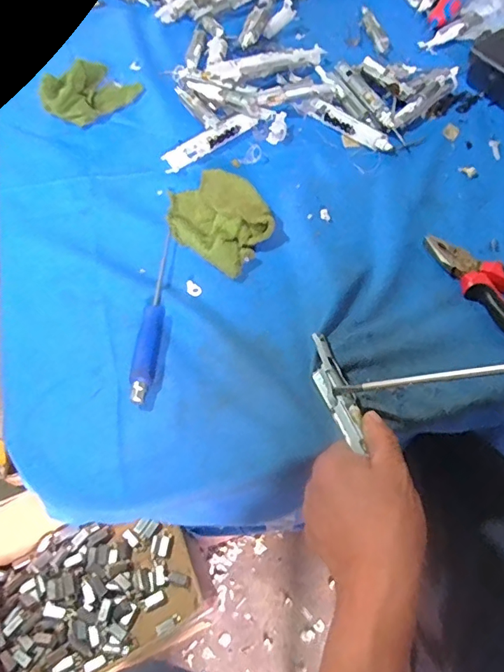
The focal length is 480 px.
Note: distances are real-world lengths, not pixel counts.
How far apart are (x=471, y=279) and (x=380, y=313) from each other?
0.088m

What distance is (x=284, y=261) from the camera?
45.3 centimetres

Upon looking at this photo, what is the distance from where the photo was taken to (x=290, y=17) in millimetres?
687

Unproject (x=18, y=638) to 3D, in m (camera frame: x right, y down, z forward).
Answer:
(-0.402, 0.521, 0.823)

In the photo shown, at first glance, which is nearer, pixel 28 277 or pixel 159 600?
pixel 28 277

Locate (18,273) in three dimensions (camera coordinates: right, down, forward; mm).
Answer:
(-231, -61, 472)

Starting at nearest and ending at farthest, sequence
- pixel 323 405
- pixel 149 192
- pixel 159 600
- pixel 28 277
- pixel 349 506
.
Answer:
pixel 349 506
pixel 323 405
pixel 28 277
pixel 149 192
pixel 159 600

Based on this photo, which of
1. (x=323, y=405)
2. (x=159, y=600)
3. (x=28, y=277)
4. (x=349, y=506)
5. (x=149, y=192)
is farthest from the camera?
(x=159, y=600)

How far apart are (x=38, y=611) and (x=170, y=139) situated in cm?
82.2

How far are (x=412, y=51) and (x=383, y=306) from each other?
44.1 cm

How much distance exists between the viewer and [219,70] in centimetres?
60.2

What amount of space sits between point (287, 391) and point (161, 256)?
191 mm

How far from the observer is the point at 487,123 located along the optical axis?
568mm

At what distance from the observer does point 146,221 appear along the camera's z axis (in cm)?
49.4

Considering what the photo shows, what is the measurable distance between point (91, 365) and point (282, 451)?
6.98 inches

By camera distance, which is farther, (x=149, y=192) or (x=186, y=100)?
(x=186, y=100)

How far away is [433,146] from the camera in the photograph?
55.0 centimetres

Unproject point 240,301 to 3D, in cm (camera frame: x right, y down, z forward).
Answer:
(-1.0, -3.1, 43.1)

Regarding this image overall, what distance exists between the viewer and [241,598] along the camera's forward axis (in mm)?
876

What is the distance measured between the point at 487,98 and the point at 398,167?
6.61 inches

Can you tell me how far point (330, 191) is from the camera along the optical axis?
514mm

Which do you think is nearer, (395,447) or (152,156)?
(395,447)

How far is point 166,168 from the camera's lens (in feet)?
1.785
